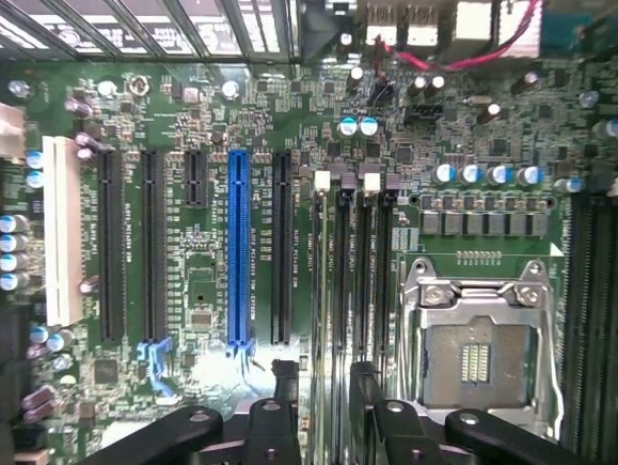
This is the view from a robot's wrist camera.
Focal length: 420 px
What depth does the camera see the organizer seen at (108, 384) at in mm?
I can't find the organizer in this picture.
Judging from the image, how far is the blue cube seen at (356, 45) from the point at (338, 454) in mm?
I can't tell, because I don't see any blue cube.
depth of the empty CPU socket
[mm]
The camera is 205 millimeters from the empty CPU socket.
Give a pixel on the motherboard, and its distance along the optical axis in mm.
(180, 123), 203 millimeters
Depth to the point at (103, 292), please. [mm]
The point at (103, 292) sits about 197 millimeters away.
What's the spatial distance between the point at (399, 135) and the ram seen at (319, 304) in mm?
It's about 90 millimeters.
